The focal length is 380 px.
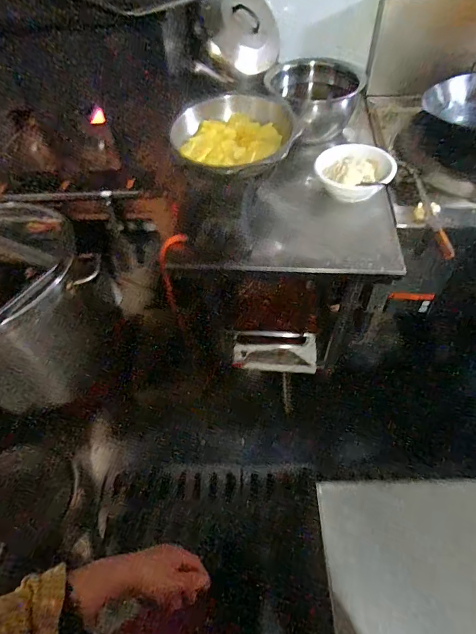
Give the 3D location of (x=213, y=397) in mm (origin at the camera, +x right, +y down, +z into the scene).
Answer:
(-98, 317, 1523)

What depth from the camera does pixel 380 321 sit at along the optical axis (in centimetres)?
135.0

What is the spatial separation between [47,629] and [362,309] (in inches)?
48.11

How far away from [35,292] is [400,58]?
1472 mm

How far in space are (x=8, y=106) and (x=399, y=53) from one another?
1314 millimetres

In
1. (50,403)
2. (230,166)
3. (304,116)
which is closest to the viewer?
(230,166)

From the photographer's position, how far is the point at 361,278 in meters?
1.35

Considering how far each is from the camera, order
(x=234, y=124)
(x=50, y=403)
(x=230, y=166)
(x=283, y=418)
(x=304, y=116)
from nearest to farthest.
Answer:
(x=230, y=166)
(x=234, y=124)
(x=304, y=116)
(x=50, y=403)
(x=283, y=418)

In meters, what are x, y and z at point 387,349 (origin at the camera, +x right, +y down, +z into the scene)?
(0.524, 0.114, 1.344)

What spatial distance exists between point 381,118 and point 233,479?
58.28 inches

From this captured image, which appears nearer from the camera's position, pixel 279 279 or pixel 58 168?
pixel 58 168

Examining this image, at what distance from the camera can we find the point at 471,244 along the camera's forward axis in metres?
1.16

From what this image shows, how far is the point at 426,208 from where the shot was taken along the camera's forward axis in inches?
41.26

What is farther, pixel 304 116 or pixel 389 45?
pixel 389 45

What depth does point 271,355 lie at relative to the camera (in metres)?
1.50

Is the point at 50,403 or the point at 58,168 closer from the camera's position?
the point at 58,168

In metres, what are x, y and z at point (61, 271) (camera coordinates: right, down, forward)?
(-0.469, -0.120, 1.022)

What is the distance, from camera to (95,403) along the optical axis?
1.45m

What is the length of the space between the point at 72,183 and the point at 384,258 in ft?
3.23

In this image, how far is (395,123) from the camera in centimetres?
147.6

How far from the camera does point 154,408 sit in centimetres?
151.5

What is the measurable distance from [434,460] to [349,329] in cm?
49.5

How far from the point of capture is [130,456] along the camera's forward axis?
4.726ft
